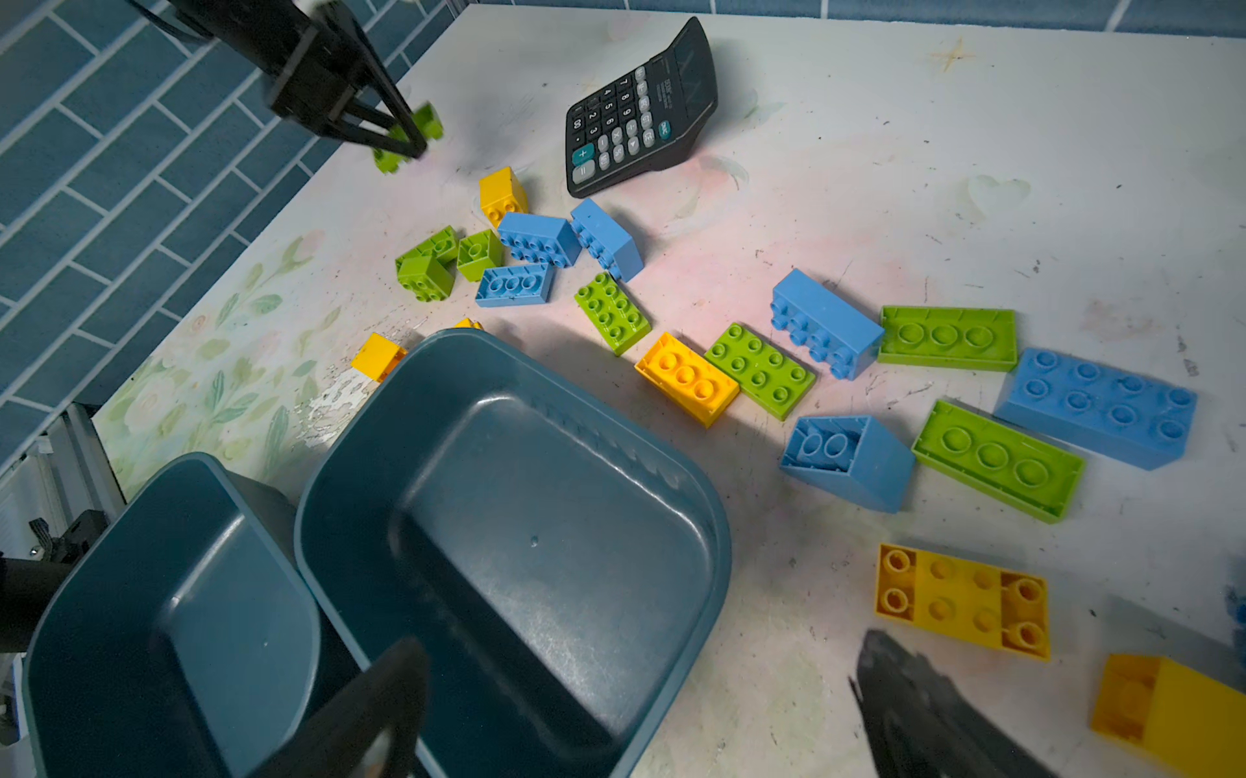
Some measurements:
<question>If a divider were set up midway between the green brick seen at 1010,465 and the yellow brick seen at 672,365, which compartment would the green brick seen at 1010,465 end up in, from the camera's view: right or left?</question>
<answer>right</answer>
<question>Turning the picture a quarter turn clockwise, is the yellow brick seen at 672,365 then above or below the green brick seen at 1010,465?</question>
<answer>above</answer>
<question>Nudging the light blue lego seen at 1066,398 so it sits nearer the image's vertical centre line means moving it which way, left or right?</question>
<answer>left</answer>
